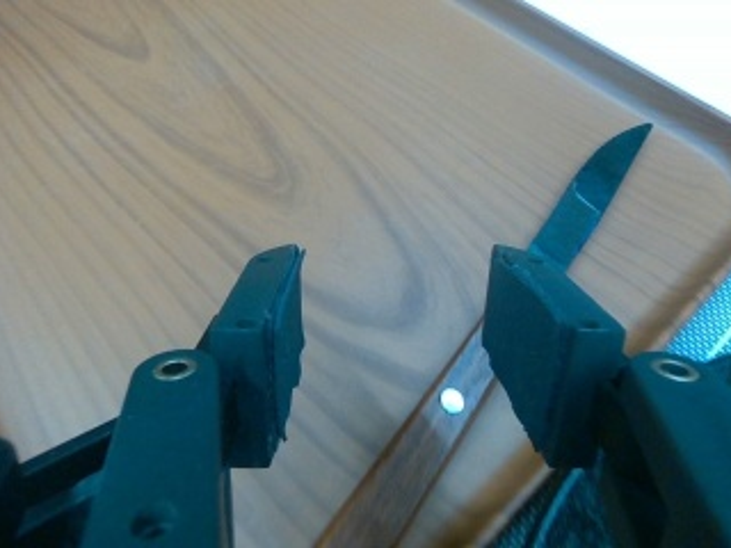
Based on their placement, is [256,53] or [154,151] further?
[256,53]

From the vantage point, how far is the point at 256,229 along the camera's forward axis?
0.17 m

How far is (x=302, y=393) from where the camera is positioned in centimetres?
14.2

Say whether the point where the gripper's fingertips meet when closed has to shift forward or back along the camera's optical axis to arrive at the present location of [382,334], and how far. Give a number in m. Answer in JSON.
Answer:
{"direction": "forward", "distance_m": 0.040}

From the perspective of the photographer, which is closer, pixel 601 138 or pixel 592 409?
pixel 592 409

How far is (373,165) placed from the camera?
0.619 feet

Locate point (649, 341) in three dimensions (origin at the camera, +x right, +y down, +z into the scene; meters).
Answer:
(0.082, 0.020, 0.145)

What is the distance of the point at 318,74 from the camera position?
216 millimetres

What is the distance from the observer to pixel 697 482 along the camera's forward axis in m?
0.05

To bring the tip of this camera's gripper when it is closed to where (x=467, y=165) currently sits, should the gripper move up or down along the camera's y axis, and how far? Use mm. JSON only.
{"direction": "up", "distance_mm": 48}

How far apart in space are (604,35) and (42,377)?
275 millimetres

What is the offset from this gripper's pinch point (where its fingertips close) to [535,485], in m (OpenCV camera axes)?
(0.036, 0.046, 0.010)

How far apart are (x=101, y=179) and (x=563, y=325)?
171 mm

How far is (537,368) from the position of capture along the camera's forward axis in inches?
3.20

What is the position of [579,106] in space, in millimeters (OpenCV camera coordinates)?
(89, -70, 208)

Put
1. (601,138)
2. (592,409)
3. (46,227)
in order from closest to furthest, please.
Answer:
(592,409) < (46,227) < (601,138)

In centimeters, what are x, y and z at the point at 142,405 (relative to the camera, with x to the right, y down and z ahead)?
(-2.8, 1.6, 6.1)

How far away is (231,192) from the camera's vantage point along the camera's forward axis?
0.18 m

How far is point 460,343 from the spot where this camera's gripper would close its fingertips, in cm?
4.7

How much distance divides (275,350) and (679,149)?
19.0cm

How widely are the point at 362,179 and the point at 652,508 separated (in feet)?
0.47

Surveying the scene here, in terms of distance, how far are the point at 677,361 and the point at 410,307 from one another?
0.09 m

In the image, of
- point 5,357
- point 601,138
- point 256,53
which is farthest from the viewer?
point 256,53

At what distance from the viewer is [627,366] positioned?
0.07 meters

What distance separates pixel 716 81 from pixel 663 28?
1.61 inches

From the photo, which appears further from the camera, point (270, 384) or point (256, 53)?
point (256, 53)

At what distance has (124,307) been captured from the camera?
0.15m
